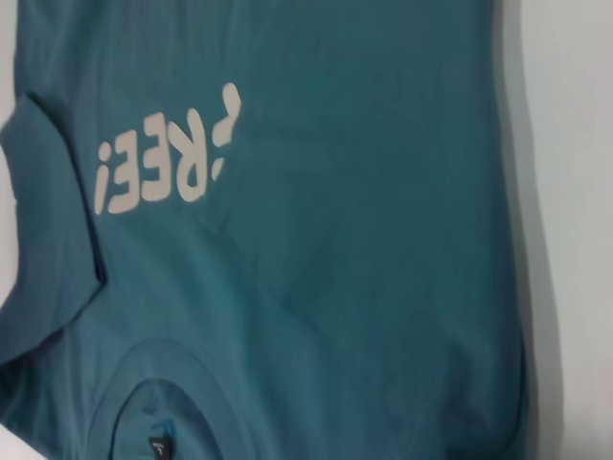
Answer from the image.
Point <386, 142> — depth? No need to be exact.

approx. 24 centimeters

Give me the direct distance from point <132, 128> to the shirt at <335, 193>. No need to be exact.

approx. 19 centimeters

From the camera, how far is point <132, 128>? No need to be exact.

approx. 39 centimeters

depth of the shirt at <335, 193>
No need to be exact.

approx. 25 centimeters

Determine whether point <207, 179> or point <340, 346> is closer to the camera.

point <340, 346>

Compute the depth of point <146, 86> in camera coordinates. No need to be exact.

approx. 38 centimeters

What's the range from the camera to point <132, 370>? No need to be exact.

approx. 37 centimeters

